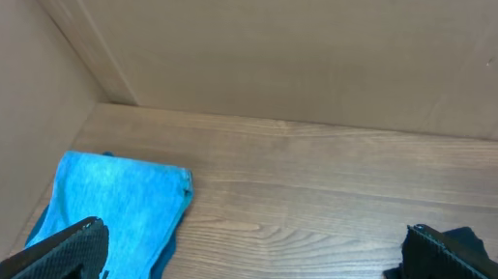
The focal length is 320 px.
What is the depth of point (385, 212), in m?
0.607
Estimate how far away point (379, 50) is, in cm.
54.3
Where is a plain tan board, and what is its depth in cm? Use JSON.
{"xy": [23, 91], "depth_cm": 59.8}
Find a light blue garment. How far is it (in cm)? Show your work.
Pixel: (129, 191)
Opposite edges: (52, 196), (166, 242)
Size in pixels = sqrt((166 - 52)^2 + (242 - 196)^2) = 123 px
Real size ≈ 21.6 cm
Distance from the camera = focal length * real size / size in pixels = 320 * 21.6 / 123 = 56.2 cm
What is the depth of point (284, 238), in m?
0.589
